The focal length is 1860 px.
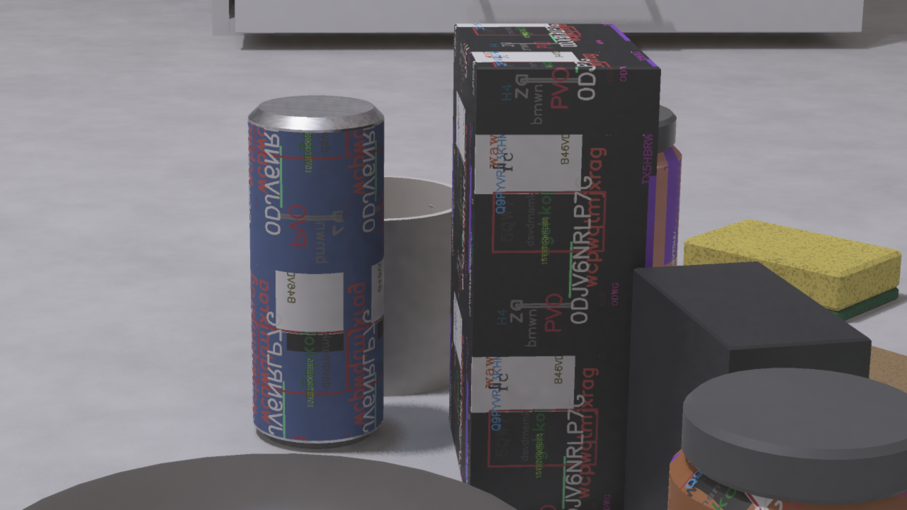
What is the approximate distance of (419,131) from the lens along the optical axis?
1.332 m

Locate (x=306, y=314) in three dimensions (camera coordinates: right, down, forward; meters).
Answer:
(-0.057, 0.023, 0.719)

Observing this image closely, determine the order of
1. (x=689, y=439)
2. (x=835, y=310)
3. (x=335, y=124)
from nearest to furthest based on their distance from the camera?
1. (x=689, y=439)
2. (x=335, y=124)
3. (x=835, y=310)

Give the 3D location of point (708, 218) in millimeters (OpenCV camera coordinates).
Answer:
(151, -22, 1101)

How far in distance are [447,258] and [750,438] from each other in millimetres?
336

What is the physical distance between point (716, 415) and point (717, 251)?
46.2cm

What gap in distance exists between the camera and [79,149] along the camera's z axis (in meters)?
1.259

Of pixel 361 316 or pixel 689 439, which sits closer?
pixel 689 439

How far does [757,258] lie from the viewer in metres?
0.929

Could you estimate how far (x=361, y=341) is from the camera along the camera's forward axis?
0.730 meters

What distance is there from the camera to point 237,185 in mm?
1167

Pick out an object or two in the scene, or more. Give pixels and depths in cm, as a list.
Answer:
- box (548, 256): 65.0 cm
- can (317, 269): 71.4 cm

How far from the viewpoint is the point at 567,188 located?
2.113ft

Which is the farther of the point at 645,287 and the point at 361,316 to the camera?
the point at 361,316

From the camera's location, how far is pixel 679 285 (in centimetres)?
62.4

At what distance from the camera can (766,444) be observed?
47.0 centimetres

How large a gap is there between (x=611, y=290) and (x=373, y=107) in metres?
0.130

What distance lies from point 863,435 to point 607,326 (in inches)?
7.51
